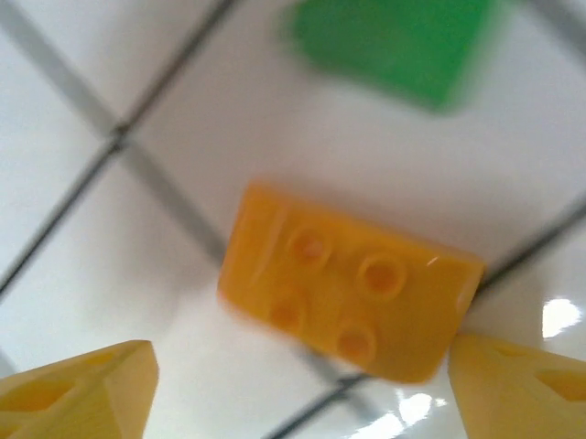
If I add a logo on one half, which half makes it overlap the blurred green lego at <394, 42>, left or right?
=> Right.
If I push the blurred green lego at <394, 42> from its right side, will it move away from the centre or toward the centre of the photo?
=> Toward the centre.
